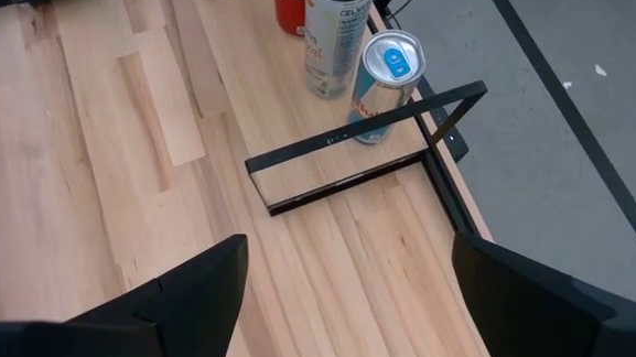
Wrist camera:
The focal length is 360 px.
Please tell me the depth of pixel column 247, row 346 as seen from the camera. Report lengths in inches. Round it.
It's 15in away.

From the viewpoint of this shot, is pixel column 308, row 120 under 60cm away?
Yep.

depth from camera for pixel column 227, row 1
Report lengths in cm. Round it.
Around 46cm.

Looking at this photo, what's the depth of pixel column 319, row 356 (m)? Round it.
0.39m, roughly.

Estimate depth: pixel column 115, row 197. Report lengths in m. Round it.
It's 0.43m away.

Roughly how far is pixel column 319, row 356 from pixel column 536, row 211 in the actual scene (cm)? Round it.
Estimated: 124cm.

